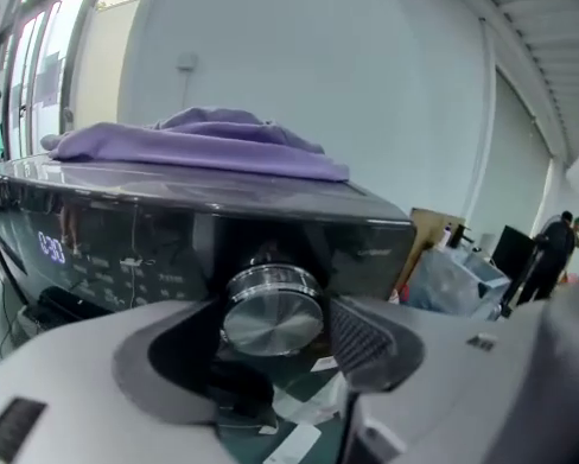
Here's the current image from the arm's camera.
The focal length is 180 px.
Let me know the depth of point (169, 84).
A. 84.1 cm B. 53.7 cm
B.
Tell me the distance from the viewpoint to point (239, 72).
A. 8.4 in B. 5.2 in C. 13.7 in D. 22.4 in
D.
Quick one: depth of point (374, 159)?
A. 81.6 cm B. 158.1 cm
A.
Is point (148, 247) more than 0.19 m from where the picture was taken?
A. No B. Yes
A.
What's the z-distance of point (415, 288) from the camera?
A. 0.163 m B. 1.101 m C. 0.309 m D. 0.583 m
B.
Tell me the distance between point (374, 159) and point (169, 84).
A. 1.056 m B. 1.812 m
A.
